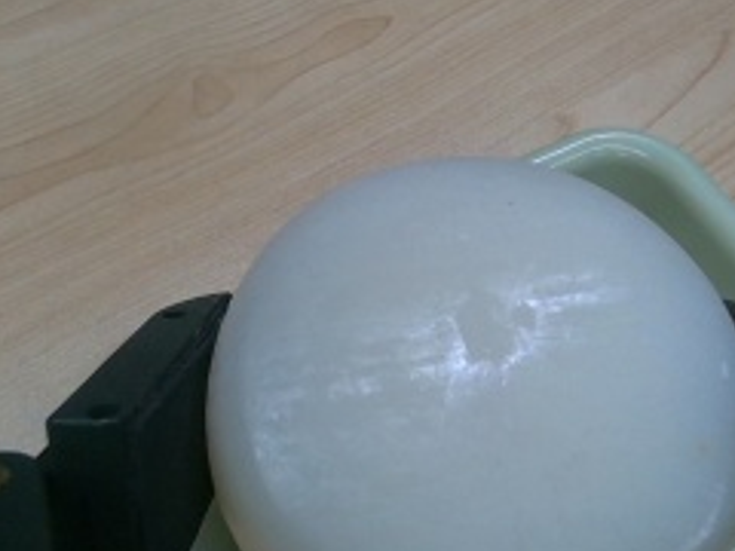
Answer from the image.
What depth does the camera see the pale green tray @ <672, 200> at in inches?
~5.4 inches

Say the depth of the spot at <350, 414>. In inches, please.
~2.8 inches

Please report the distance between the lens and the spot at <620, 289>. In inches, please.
~3.0 inches

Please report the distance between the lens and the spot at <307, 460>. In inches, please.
~2.8 inches

